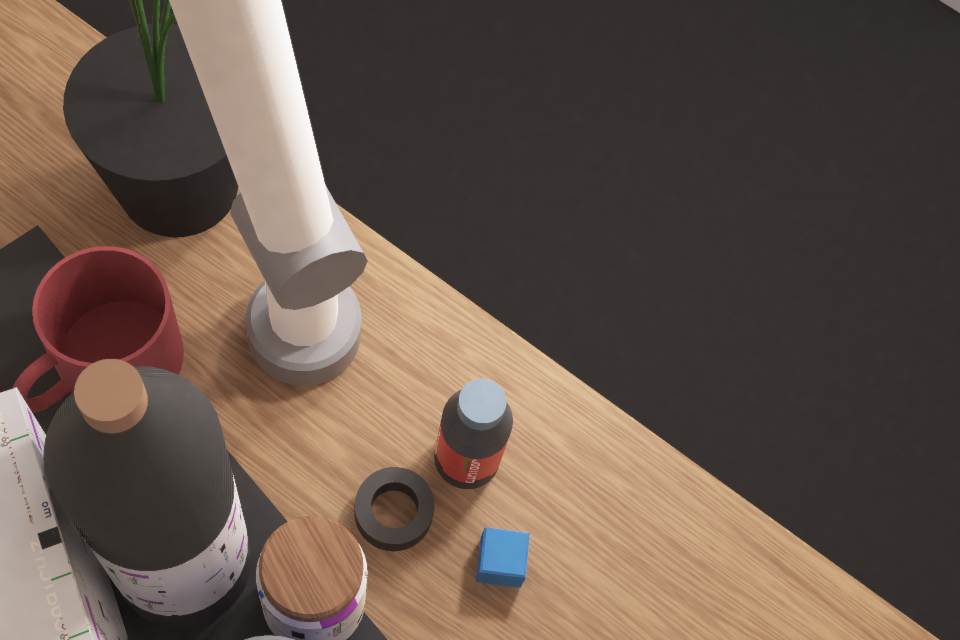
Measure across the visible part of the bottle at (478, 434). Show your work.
True size: about 4.4 cm
Opposite edges: (440, 425), (507, 442)
Size in pixels = sqrt((507 - 440)^2 + (442 - 425)^2) = 69 px
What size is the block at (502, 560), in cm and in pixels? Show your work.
True size: about 3.6 cm
Opposite edges: (500, 584), (506, 530)
Size in pixels = sqrt((506 - 500)^2 + (584 - 530)^2) = 54 px
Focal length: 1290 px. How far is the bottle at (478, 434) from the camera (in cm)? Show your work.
Depth = focal length * true size / size in pixels = 1290 * 4.4 / 69 = 82.3 cm
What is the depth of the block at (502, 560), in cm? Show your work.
Depth = focal length * true size / size in pixels = 1290 * 3.6 / 54 = 86.0 cm
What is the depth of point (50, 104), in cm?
99.7
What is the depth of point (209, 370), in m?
0.92
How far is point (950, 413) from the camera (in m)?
1.89
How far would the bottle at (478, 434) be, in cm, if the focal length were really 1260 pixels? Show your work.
Depth = focal length * true size / size in pixels = 1260 * 4.4 / 69 = 80.3 cm
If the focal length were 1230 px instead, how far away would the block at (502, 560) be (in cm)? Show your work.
Depth = focal length * true size / size in pixels = 1230 * 3.6 / 54 = 82.0 cm
